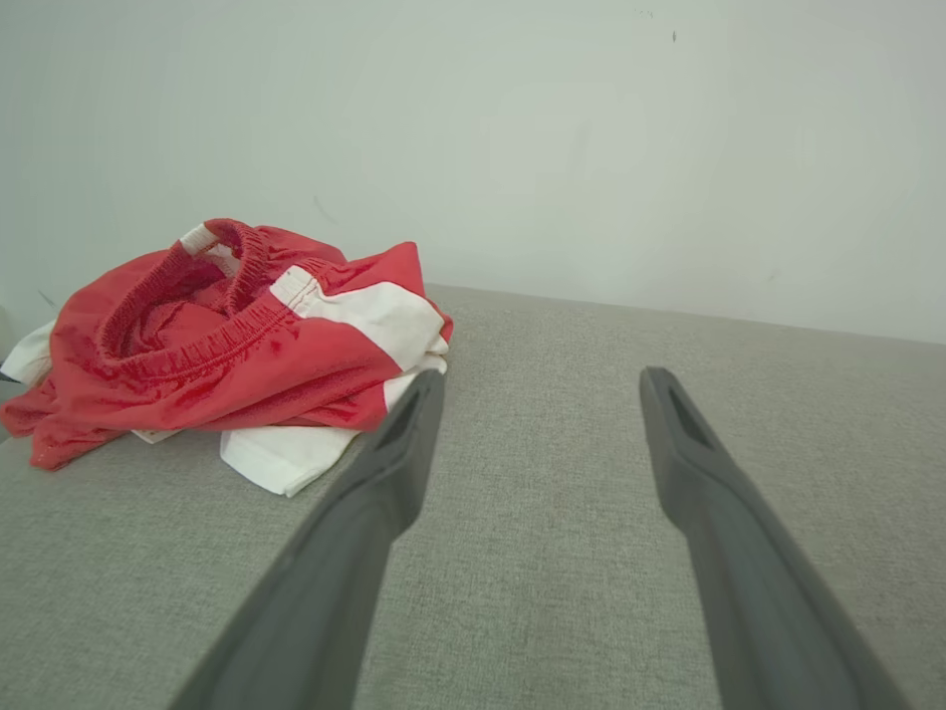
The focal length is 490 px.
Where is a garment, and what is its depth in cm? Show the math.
Location: (235, 338)
Edges: (48, 356), (436, 305)
Size in the image = sqrt((436 - 48)^2 + (356 - 305)^2) = 391 px
Real size: about 20.9 cm
Distance from the camera = focal length * real size / size in the image = 490 * 20.9 / 391 = 26.2 cm
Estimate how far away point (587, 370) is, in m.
0.362
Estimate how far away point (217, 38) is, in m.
0.541
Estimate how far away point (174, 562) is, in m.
0.220
